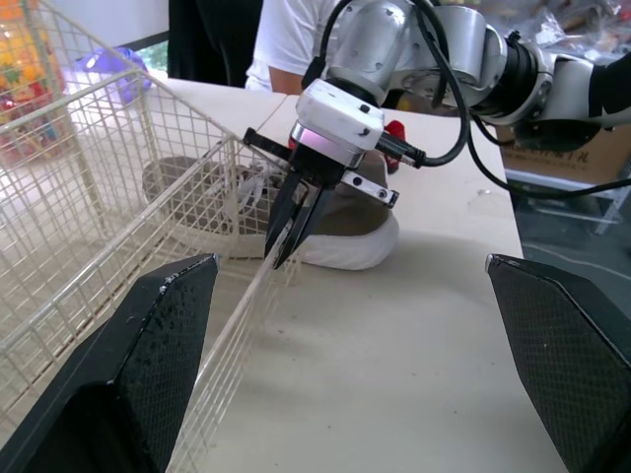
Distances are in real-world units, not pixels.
Measure how far point (x=592, y=356) and point (x=125, y=455) are from each other.
About 7.6 cm.
Now find how far point (x=389, y=309) is from point (x=363, y=287).
About 3.1 cm.
Find the distance between point (x=234, y=173) and point (x=237, y=226).
About 5.4 cm.
In this photo, does point (x=237, y=226) lie less than 20 cm from the point the shot was taken from? Answer yes or no.
No.
What's the camera's distance to point (x=125, y=455)?
About 6.0 cm.
